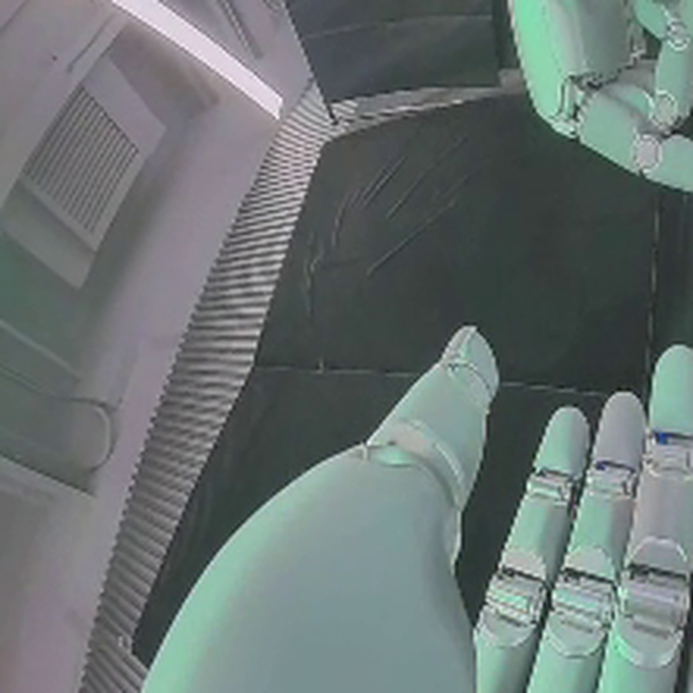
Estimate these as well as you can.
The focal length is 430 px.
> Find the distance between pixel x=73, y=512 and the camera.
5.0 ft
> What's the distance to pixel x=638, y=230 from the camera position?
2.4 ft
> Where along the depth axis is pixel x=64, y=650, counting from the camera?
4.1 ft
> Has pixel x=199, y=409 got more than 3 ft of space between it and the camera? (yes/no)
yes
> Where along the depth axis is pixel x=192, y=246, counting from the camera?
6.0 ft
